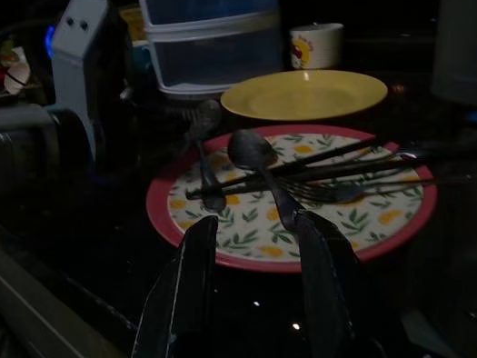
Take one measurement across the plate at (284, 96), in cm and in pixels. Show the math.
Physical size ≈ 20.9 cm
Opposite edges: (221, 100), (387, 91)
Apparent size = sqrt((387 - 221)^2 + (100 - 91)^2) = 166 px
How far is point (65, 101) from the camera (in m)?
0.280
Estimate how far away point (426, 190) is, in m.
0.250
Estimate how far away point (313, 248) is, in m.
0.090
